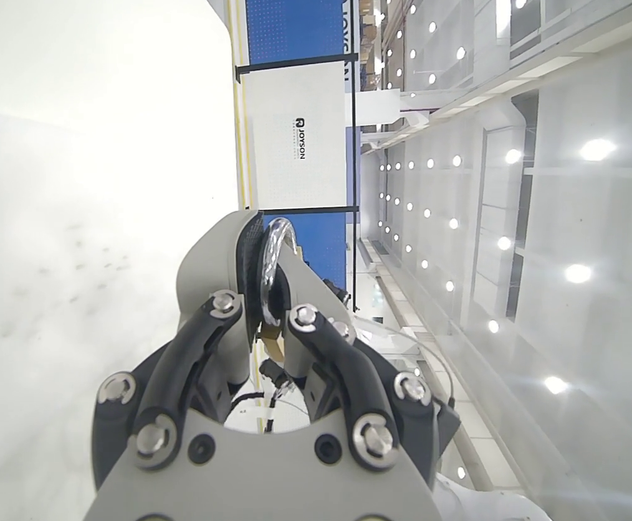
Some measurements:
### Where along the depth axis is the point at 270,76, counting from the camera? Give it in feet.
8.7 ft.

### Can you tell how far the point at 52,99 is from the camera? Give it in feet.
0.5 ft.

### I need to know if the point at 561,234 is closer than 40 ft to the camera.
Yes.

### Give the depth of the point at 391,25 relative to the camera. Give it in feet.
34.7 ft.

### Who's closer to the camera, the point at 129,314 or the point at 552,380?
The point at 129,314.

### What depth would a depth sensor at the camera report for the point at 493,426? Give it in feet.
28.3 ft.

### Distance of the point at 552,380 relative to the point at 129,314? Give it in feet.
31.3 ft.

